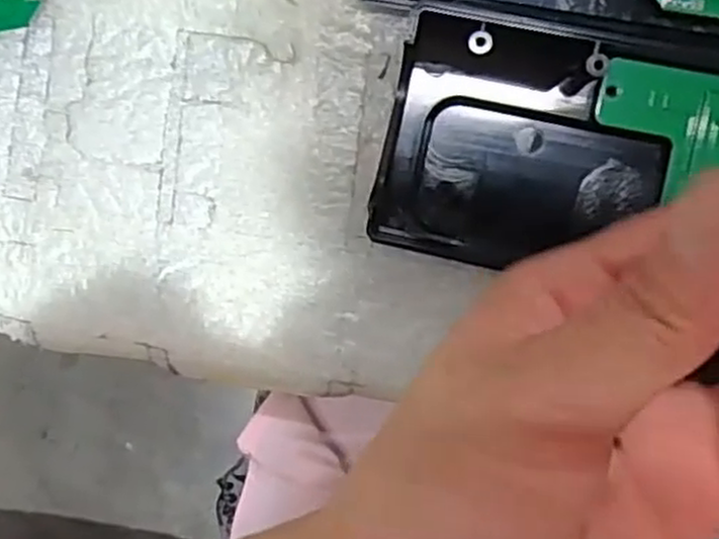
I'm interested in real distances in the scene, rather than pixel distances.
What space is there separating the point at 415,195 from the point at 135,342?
10.2 cm

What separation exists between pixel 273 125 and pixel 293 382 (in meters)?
0.080

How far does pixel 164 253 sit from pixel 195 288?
0.049 feet

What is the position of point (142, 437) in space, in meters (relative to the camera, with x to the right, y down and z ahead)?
(-0.319, 0.244, 1.122)

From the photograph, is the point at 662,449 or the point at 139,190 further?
the point at 139,190

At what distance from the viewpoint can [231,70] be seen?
22.9 cm

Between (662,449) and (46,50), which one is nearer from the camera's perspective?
(662,449)

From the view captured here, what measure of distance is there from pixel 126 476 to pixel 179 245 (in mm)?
992

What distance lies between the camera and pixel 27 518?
1.147m

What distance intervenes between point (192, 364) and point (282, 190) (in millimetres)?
65

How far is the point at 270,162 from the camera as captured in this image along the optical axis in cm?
23.0

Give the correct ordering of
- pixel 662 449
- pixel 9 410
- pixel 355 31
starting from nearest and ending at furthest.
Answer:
pixel 662 449 < pixel 355 31 < pixel 9 410

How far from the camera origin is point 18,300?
0.804 feet

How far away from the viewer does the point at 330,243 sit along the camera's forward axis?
0.764 feet

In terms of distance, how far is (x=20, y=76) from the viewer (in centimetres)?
23.5

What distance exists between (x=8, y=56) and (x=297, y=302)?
123 millimetres

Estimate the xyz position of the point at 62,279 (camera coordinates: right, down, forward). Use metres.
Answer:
(-0.096, 0.003, 0.241)

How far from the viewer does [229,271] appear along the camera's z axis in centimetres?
23.6

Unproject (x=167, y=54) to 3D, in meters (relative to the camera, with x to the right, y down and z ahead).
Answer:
(-0.060, -0.067, 0.230)

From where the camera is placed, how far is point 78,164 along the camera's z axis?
0.237 metres

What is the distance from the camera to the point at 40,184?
0.239 metres

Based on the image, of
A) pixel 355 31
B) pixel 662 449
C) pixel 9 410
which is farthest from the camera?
pixel 9 410
